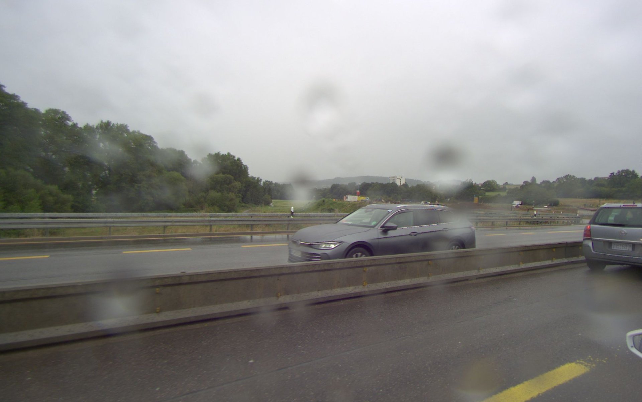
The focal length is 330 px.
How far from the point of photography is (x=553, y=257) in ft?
27.5

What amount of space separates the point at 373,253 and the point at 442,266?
51.8 inches

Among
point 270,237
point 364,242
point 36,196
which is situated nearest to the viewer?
point 364,242

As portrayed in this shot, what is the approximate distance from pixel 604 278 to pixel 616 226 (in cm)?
106

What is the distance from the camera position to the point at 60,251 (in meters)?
12.4

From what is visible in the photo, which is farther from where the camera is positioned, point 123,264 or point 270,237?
point 270,237

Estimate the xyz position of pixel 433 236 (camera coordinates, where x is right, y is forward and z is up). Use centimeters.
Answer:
(249, 741, -71)

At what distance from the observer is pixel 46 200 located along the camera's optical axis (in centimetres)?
7090

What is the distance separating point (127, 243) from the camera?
44.4 feet

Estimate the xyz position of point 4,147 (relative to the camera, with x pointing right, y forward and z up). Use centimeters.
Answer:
(-6582, 6790, 1111)

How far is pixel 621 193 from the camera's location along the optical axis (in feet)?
22.2

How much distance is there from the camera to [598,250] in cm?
702

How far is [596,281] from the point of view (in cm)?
681

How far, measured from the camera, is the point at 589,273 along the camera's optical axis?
7185mm

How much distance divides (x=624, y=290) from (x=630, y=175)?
2.21 m

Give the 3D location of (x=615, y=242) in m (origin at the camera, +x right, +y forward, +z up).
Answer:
(6.02, 6.78, -0.77)

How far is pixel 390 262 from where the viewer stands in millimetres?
5662

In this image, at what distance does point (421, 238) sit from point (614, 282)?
4.25 m

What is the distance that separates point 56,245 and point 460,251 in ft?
46.2

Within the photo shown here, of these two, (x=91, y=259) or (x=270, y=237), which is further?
(x=270, y=237)

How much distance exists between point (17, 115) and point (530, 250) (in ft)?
311

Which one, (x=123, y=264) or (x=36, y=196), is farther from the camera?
(x=36, y=196)

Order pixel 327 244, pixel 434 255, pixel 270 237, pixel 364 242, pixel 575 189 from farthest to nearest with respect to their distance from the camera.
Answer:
pixel 270 237 → pixel 575 189 → pixel 327 244 → pixel 364 242 → pixel 434 255
